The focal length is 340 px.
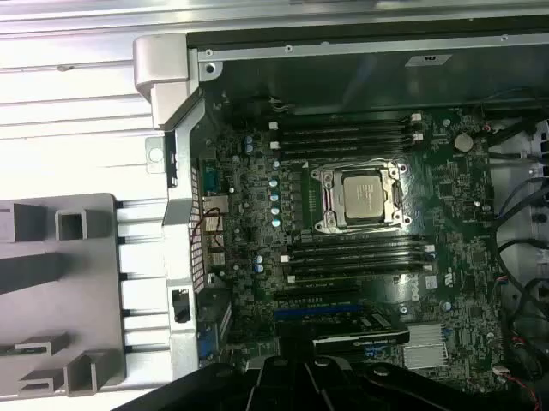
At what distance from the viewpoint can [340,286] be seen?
1.166 feet

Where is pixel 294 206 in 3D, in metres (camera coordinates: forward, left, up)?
(0.352, -0.022, 0.004)

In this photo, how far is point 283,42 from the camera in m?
0.211

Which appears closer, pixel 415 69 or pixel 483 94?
pixel 415 69

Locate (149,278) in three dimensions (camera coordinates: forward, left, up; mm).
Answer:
(370, 135, -75)

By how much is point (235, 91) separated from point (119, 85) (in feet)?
0.590

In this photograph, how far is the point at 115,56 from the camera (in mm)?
379

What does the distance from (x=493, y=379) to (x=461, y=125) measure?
10.78 inches

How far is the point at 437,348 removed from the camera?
1.142ft

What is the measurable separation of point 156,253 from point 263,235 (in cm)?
12.1

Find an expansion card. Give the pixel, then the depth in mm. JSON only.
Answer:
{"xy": [360, 338], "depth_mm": 285}

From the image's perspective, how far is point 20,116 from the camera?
375mm

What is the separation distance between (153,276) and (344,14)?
0.360 metres

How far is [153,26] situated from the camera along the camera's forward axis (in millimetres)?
380

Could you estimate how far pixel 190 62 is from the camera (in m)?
0.211

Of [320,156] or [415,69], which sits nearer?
[415,69]

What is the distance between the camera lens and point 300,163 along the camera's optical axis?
0.360 metres

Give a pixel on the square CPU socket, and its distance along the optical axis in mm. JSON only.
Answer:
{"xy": [360, 195], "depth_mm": 352}

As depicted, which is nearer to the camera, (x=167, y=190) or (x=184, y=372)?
(x=184, y=372)
